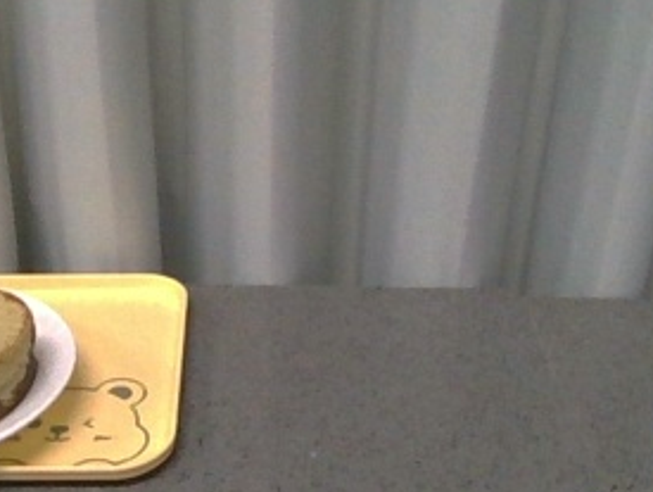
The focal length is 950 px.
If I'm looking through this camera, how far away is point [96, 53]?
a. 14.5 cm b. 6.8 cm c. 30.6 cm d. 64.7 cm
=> d
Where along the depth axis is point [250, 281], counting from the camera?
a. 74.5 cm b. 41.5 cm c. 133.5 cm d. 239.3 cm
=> a
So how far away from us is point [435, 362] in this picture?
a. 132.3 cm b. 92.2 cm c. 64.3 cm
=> c
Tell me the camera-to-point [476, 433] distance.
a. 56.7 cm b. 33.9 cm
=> a
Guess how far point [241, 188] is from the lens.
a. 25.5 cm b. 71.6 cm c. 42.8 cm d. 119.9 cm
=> b
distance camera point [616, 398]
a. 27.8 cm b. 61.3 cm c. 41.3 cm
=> b
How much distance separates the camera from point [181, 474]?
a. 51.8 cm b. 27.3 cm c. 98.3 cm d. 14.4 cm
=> a
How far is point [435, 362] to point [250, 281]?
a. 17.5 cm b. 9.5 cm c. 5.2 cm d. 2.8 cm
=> a
